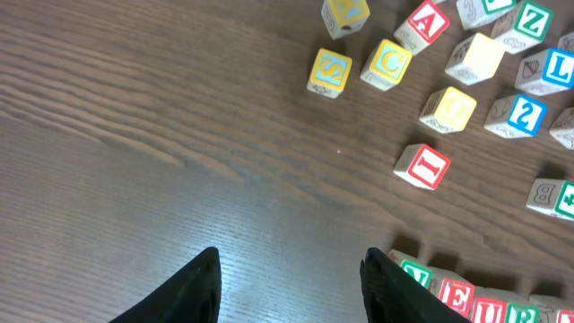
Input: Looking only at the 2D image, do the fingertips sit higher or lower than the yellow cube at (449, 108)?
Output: In the 2D image, the fingertips appear lower than the yellow cube at (449, 108).
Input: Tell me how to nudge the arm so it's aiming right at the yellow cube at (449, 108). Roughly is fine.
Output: 14 centimeters to the right and 0 centimeters up.
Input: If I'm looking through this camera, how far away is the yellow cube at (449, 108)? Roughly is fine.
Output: The yellow cube at (449, 108) sits about 25 centimeters away.
